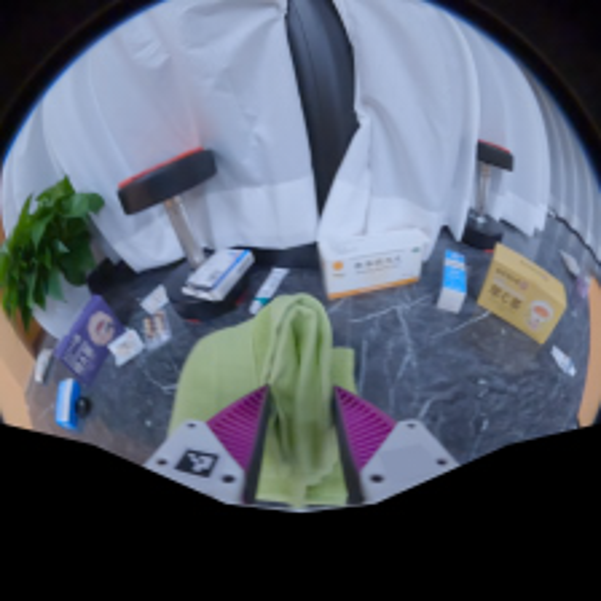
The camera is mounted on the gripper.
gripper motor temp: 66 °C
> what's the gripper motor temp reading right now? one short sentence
The gripper motor is at 66 °C.
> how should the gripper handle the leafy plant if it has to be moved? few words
Grip the pot, not the leaves
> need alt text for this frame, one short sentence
A gripper holds a green cloth over a dark marble surface with assorted boxes and a plant around it.
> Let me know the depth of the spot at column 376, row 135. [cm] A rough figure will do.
27 cm.
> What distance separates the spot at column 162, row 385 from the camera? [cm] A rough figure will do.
29 cm.
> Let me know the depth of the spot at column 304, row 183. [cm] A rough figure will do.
31 cm.
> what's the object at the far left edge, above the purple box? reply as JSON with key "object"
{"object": "potted plant"}
